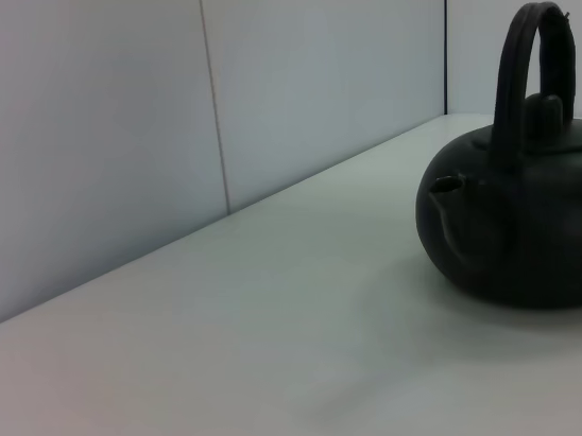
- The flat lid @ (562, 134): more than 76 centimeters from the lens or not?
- no
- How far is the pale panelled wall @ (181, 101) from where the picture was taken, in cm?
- Looks like 50.1 centimeters.
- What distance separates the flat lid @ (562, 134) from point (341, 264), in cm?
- Close to 16.2 centimeters.
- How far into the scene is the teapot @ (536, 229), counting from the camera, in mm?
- 315 millimeters, roughly.
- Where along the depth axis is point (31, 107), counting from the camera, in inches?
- Around 16.1 inches.
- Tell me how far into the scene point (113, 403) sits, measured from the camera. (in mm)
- 310 millimeters, roughly.
